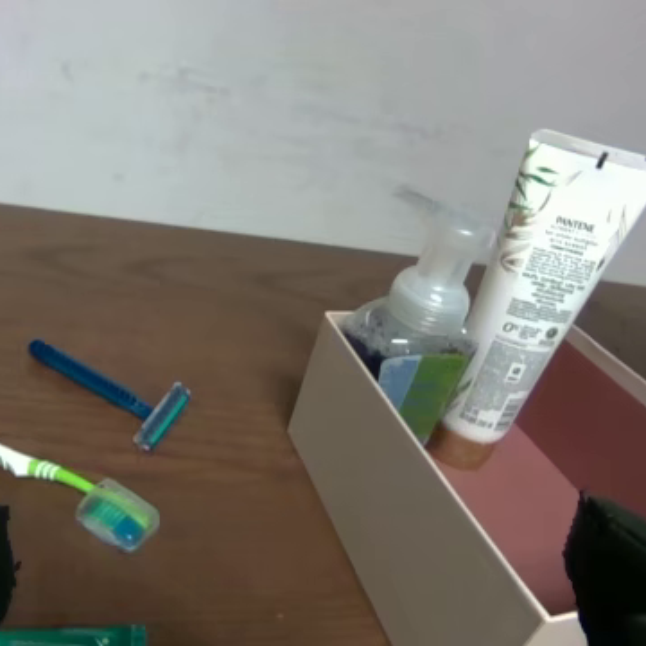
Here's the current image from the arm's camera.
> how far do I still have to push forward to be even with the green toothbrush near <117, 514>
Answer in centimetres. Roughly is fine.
Still 15 centimetres.
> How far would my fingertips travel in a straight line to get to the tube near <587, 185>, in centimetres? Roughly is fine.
About 28 centimetres straight-line.
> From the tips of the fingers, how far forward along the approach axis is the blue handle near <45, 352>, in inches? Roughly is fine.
Estimated 10 inches.
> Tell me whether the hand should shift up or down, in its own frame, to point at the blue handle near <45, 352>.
It's down in the gripper's frame.
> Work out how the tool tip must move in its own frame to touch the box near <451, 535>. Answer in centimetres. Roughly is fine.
It's 7 centimetres right, 10 centimetres down and 10 centimetres forward.
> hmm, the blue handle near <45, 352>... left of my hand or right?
Should be left.
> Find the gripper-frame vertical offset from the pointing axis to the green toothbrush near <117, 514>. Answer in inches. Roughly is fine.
The gripper should go 5 inches down.
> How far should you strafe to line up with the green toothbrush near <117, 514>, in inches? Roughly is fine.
Something like 3 inches left.
